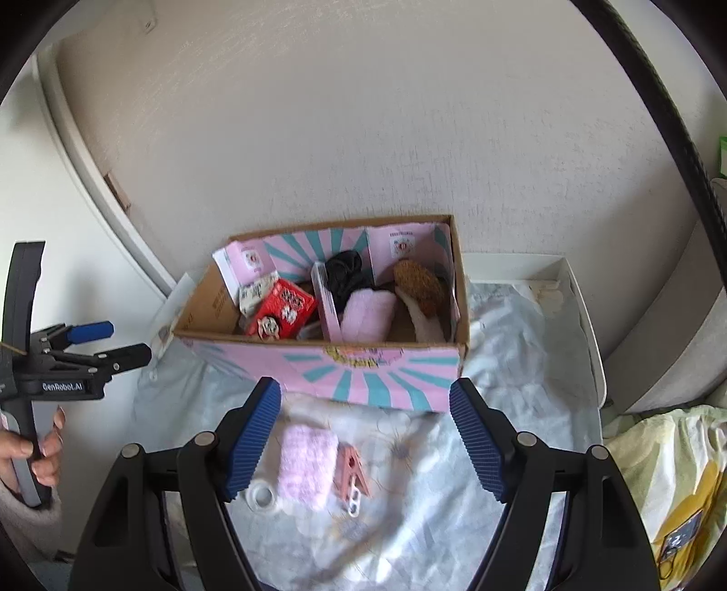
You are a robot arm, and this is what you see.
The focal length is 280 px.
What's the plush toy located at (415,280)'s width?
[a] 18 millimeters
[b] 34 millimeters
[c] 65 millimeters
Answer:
b
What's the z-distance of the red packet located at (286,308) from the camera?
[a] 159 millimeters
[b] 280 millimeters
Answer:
b
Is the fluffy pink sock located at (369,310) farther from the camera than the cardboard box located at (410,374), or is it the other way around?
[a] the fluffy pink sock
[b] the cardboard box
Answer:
a
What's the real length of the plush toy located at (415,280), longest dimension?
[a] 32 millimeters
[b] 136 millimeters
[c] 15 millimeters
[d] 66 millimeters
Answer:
d
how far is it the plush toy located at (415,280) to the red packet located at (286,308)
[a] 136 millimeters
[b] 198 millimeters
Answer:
a
